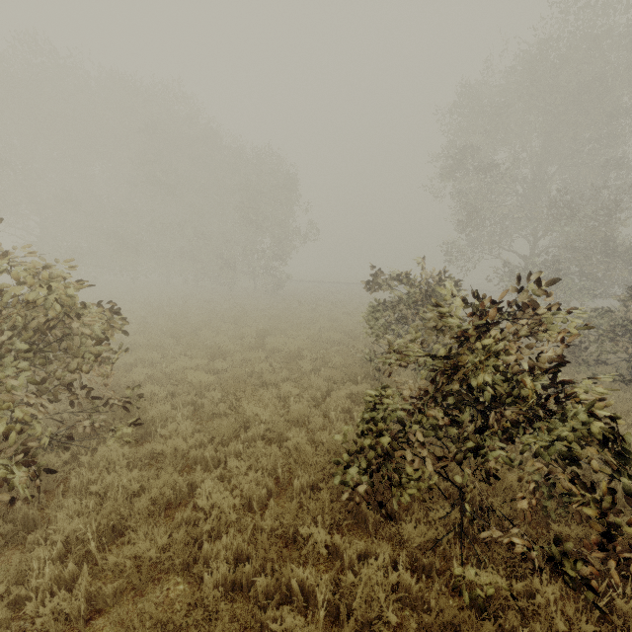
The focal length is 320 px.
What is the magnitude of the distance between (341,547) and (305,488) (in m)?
1.01

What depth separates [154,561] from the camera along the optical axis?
351 cm

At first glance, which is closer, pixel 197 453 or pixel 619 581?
pixel 619 581

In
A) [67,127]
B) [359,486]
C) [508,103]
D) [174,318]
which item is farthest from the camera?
[67,127]

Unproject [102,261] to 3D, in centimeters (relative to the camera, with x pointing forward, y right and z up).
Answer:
(2770, -1874, 480)

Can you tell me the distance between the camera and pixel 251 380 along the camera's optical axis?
28.2 ft

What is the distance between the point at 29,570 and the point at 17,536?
83 cm

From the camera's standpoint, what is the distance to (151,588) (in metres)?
3.52

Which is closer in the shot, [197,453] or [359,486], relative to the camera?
[359,486]

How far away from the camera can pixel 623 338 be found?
33.8 feet

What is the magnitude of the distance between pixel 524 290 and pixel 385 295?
28.0m

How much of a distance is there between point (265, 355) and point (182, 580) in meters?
7.16

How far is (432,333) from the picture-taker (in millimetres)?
4711

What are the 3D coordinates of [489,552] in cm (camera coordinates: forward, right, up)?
(373, 205, -279)

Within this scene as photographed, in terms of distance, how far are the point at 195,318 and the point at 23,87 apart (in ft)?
71.7

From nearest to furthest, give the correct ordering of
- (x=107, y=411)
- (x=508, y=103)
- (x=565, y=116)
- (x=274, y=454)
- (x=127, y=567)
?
(x=127, y=567)
(x=274, y=454)
(x=107, y=411)
(x=565, y=116)
(x=508, y=103)

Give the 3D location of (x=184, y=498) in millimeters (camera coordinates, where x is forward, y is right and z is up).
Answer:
(4793, -2000, -2763)

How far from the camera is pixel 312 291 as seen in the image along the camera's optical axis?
2966cm

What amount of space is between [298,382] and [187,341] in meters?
5.01

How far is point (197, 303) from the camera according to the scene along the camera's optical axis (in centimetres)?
2006

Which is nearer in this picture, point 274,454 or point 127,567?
point 127,567

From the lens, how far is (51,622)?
9.43 ft

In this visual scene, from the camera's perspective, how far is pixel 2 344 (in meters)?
4.06
